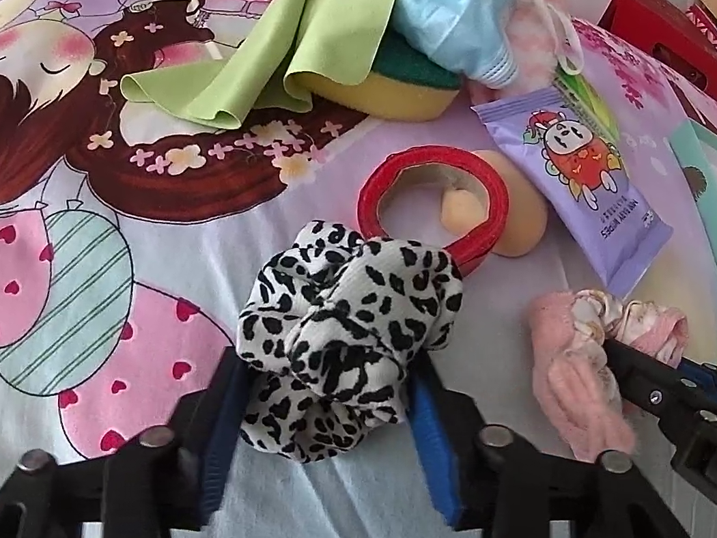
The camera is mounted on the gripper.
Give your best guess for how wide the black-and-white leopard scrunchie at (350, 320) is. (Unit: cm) 4.6 cm.
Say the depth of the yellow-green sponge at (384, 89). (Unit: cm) 17.4 cm.
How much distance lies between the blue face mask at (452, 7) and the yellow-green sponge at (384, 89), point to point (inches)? 2.0 in.
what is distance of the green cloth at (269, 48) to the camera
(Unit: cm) 16.3 cm.
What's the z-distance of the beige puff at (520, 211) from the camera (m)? 0.162 m.
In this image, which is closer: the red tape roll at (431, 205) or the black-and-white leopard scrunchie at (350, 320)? The black-and-white leopard scrunchie.
